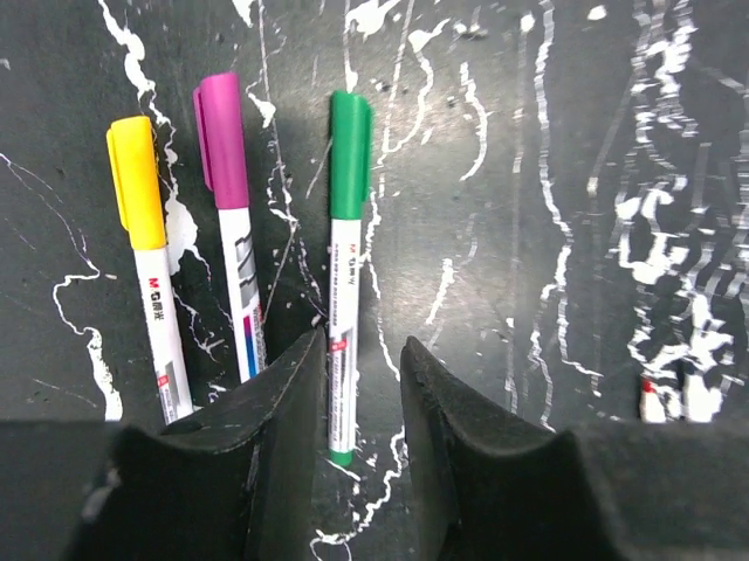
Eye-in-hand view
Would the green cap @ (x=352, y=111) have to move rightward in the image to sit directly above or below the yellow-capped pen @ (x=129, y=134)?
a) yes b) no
b) no
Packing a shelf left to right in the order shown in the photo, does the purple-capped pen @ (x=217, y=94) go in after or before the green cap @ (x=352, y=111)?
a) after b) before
b) before
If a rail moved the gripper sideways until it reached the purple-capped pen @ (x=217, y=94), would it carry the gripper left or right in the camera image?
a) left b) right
a) left
